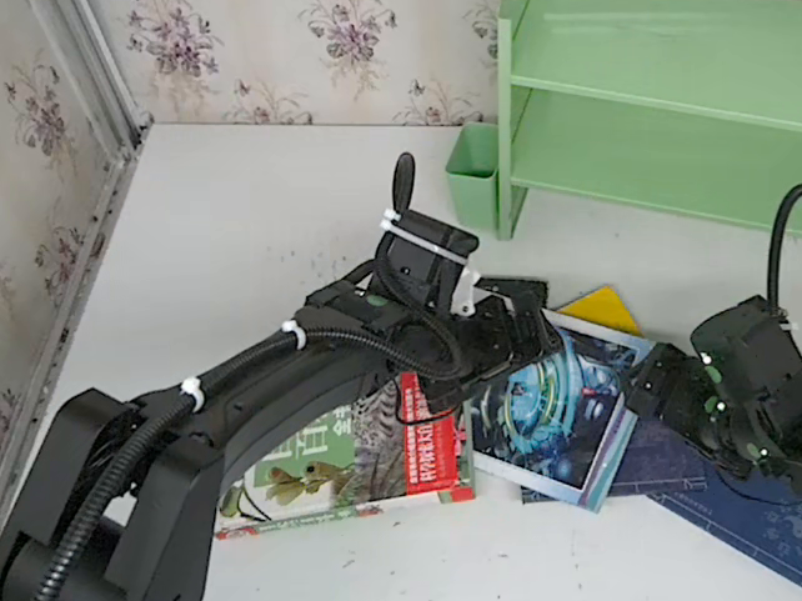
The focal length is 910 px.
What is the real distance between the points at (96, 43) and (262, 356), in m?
0.75
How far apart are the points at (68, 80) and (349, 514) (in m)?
0.68
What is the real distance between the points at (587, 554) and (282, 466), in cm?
30.6
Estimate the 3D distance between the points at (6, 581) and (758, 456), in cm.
49.8
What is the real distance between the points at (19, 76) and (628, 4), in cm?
69.4
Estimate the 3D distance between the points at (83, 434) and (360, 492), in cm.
42.1
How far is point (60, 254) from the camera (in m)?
1.12
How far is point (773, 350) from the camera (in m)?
0.67
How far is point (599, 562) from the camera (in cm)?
86.5
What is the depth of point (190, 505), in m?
0.45
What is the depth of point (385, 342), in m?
0.65
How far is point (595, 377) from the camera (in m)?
0.93
